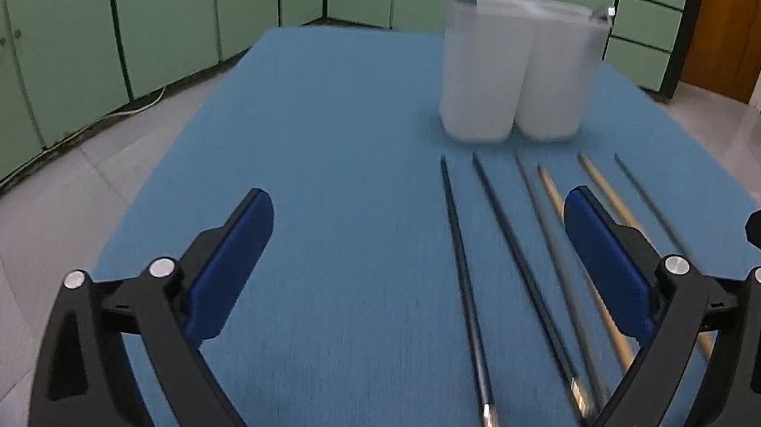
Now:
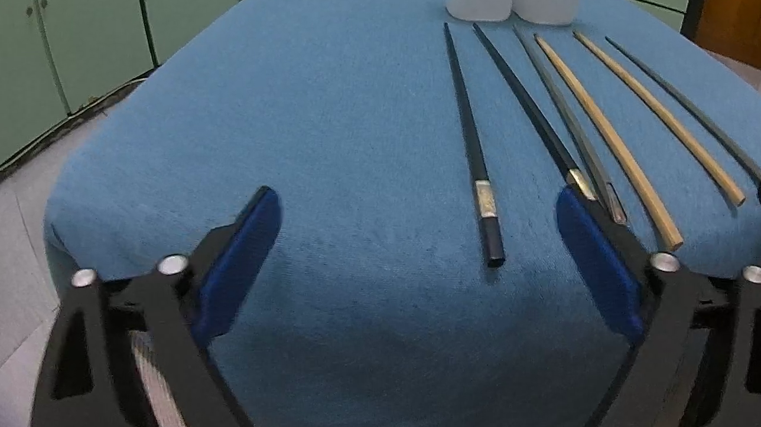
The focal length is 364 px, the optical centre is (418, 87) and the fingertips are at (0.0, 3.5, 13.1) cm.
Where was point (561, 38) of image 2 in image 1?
[566, 166]
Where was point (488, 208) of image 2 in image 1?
out of view
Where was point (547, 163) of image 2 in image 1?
[548, 364]
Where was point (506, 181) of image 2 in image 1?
[508, 395]
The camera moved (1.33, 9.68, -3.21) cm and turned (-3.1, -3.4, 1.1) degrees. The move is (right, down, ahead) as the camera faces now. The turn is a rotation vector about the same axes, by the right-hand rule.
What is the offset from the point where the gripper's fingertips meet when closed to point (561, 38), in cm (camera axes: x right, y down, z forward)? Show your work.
In image 1: (566, 166)
Lens distortion: too large to triangulate
Estimated depth ~ 32.9 cm
Right of the camera ~ 13.8 cm
Down from the camera ~ -4.8 cm
From the fingertips = (right, down, depth) - fingertips = (13.8, -4.8, 32.9) - (0.0, 3.5, 13.1) = (13.8, -8.3, 19.8) cm
Between the fingers? no
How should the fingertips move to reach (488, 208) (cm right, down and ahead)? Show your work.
In image 1: out of view, so can't triangulate
Estimated depth ~ 13.7 cm
Right of the camera ~ 2.8 cm
Down from the camera ~ 4.8 cm
From the fingertips = (right, down, depth) - fingertips = (2.8, 4.8, 13.7) - (0.0, 3.5, 13.1) = (2.8, 1.3, 0.6) cm
Between the fingers? maybe
